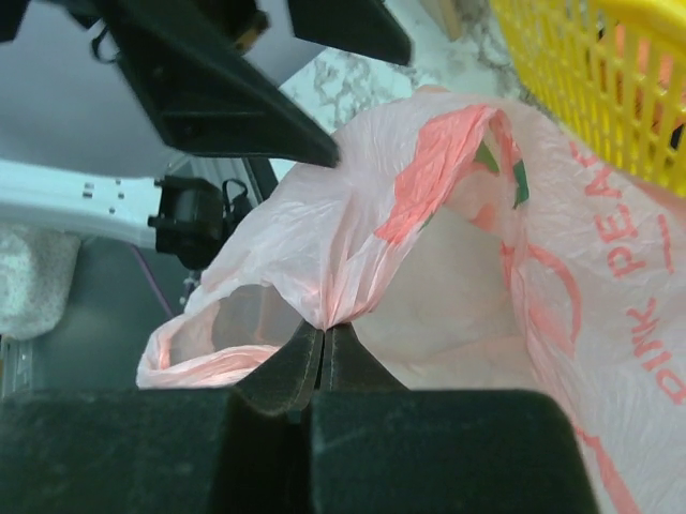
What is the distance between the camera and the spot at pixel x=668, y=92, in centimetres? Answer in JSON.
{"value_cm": 21.8}
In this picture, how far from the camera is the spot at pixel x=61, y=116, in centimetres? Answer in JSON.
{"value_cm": 61.7}
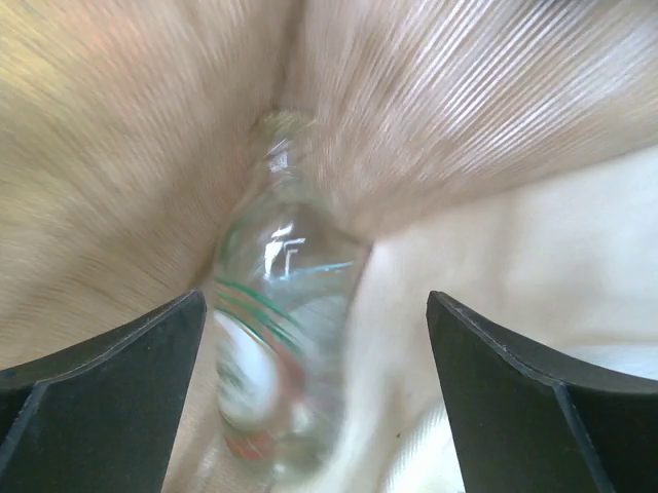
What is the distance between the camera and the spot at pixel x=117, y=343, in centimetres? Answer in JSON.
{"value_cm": 9.5}
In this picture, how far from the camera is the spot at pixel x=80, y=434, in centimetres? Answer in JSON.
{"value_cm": 7.7}
